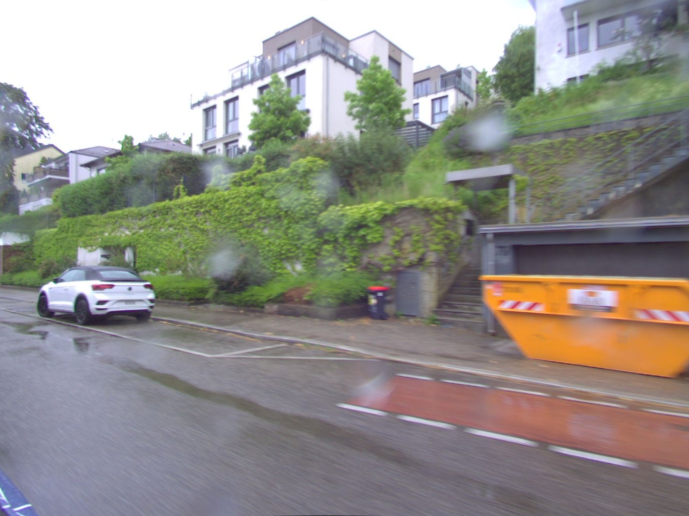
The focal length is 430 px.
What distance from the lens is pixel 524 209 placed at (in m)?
16.0

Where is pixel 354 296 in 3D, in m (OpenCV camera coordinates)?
(0.26, 0.97, 11.29)

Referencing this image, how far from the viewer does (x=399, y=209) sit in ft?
39.4

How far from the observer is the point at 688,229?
8.01 metres

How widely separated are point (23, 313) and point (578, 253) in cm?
1609

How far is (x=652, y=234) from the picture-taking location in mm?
8321

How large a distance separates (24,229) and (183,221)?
19.7 m

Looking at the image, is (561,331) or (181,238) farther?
(181,238)

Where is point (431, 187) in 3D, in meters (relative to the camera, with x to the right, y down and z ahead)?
(2.55, -2.02, 12.80)

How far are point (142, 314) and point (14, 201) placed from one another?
5850cm

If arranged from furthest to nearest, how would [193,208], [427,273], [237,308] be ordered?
[193,208], [237,308], [427,273]

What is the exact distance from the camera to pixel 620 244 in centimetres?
901

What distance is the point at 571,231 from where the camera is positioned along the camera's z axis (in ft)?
29.9

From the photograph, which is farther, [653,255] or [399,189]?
[399,189]

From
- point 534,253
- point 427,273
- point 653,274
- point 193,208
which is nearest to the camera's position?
point 653,274

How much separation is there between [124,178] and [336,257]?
14.5 meters

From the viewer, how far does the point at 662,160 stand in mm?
13663

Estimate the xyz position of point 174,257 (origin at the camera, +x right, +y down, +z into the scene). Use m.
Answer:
(-7.53, -0.03, 18.71)

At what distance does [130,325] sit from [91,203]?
16.1 m

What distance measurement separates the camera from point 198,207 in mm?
17595

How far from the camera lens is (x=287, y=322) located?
1115 centimetres

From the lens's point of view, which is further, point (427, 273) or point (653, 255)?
point (427, 273)

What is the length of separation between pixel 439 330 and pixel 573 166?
8807mm
